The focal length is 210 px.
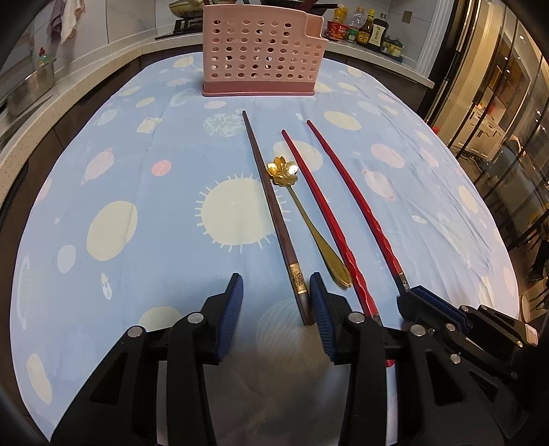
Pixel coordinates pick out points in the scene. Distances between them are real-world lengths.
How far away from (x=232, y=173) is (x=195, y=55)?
0.453m

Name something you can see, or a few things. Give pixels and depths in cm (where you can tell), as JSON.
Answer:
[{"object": "basket", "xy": [260, 51], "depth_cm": 21.8}, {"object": "brown chopstick", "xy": [274, 213], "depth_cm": 15.5}, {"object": "spoon", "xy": [302, 209], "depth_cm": 16.2}, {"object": "steel pot", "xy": [31, 85]}]

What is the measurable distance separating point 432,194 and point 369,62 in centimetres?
77.6

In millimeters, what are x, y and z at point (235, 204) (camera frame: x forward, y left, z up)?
(156, 30, 13)

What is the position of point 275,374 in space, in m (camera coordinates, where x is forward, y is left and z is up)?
(0.096, 0.000, -0.085)

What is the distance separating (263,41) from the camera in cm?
20.5

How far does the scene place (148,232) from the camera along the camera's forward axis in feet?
0.436

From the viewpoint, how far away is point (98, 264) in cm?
11.1

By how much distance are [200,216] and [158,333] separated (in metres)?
0.091

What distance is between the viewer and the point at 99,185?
0.490ft

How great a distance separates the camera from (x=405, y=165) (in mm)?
224

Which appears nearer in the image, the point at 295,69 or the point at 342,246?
the point at 342,246

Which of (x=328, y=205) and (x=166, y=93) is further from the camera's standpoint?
(x=166, y=93)

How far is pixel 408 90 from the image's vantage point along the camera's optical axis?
2.402 ft

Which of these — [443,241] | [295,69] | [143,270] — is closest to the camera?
[143,270]

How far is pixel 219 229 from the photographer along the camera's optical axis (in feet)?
0.469

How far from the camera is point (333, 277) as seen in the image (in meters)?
0.133

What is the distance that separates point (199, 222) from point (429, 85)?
1.207 metres
